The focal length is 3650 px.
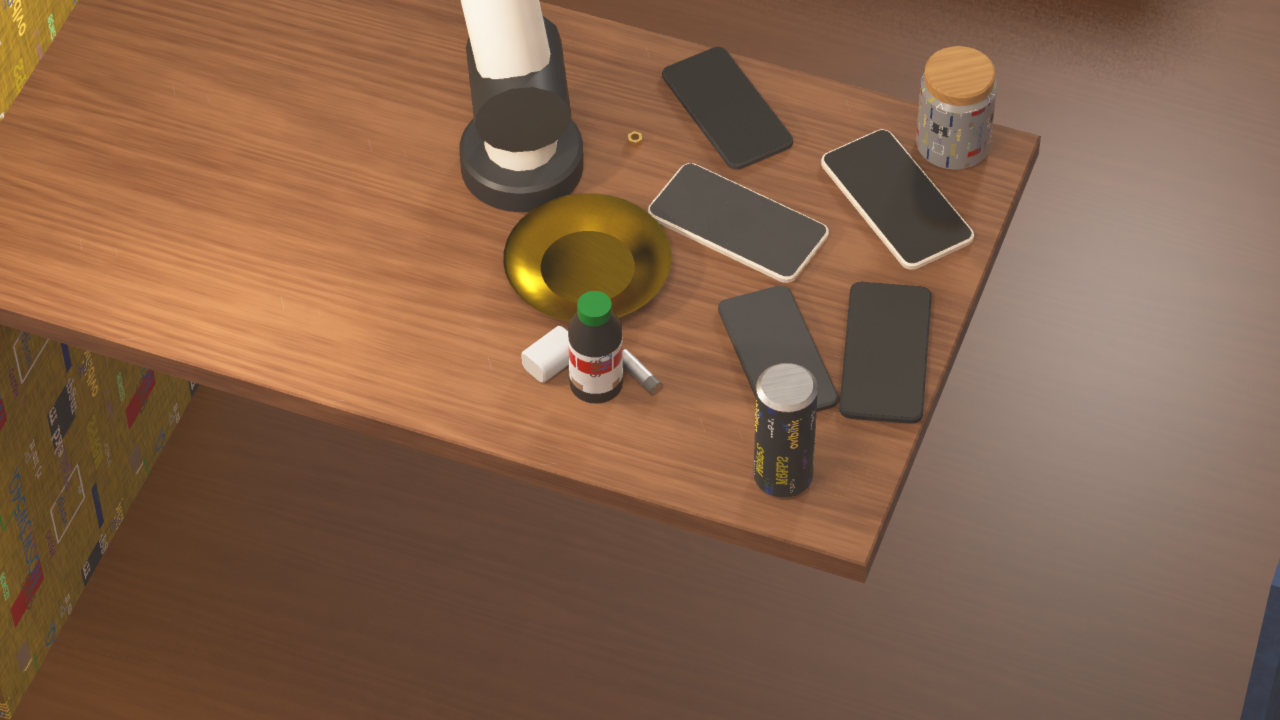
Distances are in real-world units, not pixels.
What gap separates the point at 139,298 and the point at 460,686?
0.796 metres

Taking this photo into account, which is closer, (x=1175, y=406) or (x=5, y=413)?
(x=5, y=413)

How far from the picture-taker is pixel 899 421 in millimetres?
3283

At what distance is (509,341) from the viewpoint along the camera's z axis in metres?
3.347

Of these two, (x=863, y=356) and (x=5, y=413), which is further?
(x=5, y=413)

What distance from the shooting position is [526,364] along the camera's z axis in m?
3.316

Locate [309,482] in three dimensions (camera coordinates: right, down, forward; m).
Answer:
(-0.378, 0.140, 4.178)

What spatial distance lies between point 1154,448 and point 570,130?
104.2cm

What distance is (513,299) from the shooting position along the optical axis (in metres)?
3.377

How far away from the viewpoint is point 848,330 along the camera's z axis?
3342 mm

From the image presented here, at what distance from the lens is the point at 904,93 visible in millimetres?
4543

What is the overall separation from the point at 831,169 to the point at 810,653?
0.759 meters

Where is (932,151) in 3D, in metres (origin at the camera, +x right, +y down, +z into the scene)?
(0.277, -0.197, 3.457)

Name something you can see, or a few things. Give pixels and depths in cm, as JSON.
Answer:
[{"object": "phone", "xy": [885, 352], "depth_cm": 332.6}, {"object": "can", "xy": [785, 430], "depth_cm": 315.3}]

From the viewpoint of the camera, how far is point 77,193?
11.352ft

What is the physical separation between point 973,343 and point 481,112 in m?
1.120

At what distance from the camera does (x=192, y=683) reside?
4010 millimetres

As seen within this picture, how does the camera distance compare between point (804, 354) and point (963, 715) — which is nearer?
point (804, 354)
